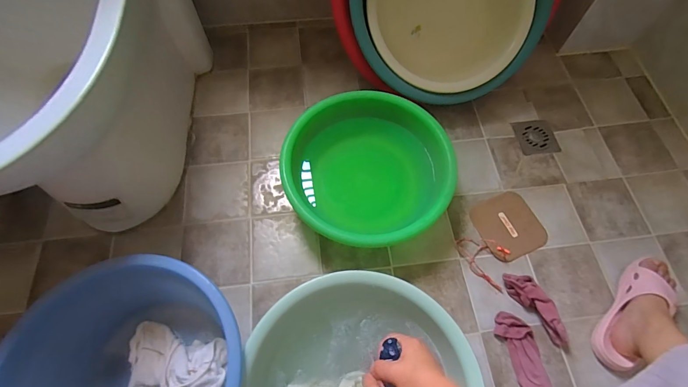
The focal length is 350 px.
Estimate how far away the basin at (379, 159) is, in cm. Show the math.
Edges: (279, 168), (457, 168)
True span: about 39.5 cm
Span in pixels = 457 - 279 = 178 px
Depth = focal length * true span / span in pixels = 350 * 39.5 / 178 = 77.7 cm
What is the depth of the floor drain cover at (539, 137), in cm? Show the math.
Edges: (511, 123), (561, 150)
True span: about 14.8 cm
Span in pixels = sqrt((561 - 511)^2 + (150 - 123)^2) = 57 px
Depth = focal length * true span / span in pixels = 350 * 14.8 / 57 = 90.9 cm
